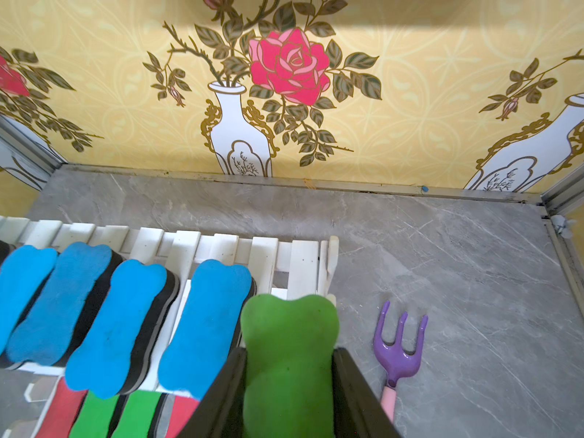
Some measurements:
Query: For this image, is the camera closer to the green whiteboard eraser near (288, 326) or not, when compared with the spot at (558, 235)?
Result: yes
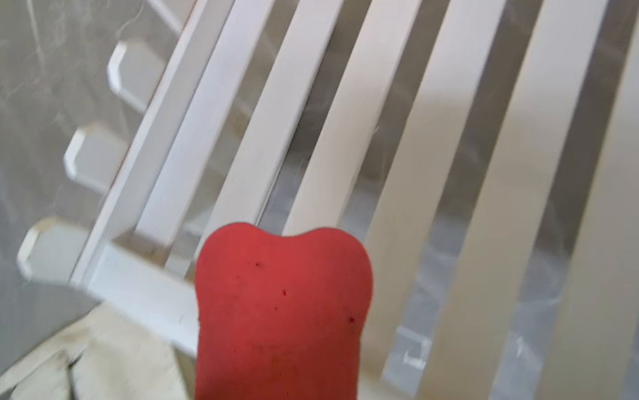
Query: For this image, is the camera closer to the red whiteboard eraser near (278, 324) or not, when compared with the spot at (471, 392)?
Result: yes
